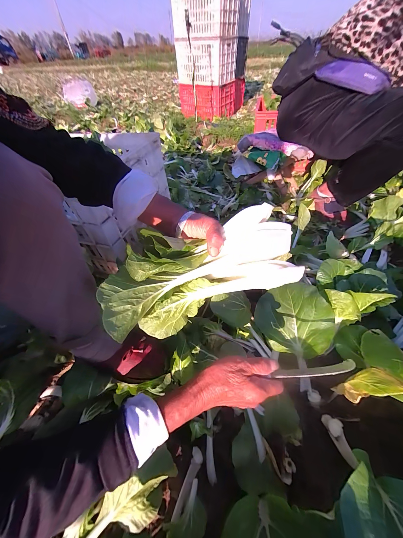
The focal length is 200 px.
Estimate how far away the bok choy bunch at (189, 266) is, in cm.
27.9
